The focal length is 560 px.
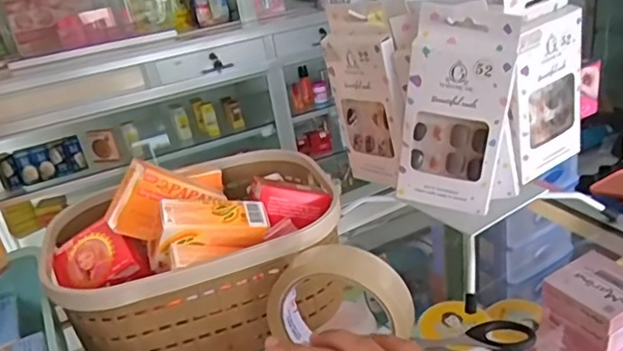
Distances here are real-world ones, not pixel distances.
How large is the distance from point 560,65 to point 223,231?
0.271 meters

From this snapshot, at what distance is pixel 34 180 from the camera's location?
166.7cm

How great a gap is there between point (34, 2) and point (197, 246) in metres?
1.717

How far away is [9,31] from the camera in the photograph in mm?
1811

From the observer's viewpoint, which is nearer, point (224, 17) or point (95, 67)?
point (95, 67)

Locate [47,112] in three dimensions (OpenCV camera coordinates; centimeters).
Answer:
(-76.1, -18.1, 171.0)

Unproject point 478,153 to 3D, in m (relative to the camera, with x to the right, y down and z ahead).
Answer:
(0.117, -0.015, 0.386)

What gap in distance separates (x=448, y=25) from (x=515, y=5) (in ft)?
0.174

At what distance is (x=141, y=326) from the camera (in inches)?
15.33

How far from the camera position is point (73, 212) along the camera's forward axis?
18.08 inches

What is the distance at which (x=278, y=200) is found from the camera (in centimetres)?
44.1

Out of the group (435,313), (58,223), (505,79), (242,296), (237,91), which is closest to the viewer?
(505,79)

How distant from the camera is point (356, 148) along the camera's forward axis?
468 millimetres

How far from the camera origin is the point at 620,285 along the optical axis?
50.2 cm

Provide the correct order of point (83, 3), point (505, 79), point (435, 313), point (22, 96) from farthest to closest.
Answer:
point (83, 3), point (22, 96), point (435, 313), point (505, 79)

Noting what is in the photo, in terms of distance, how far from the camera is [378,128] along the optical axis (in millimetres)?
440

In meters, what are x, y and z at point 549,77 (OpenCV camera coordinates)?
(0.174, -0.072, 0.401)

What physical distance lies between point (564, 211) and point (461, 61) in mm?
256

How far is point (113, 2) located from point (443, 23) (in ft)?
5.772

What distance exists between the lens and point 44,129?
174.1 cm

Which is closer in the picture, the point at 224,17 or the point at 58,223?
the point at 58,223

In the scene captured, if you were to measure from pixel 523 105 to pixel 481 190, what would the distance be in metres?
0.069

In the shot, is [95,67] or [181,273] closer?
[181,273]
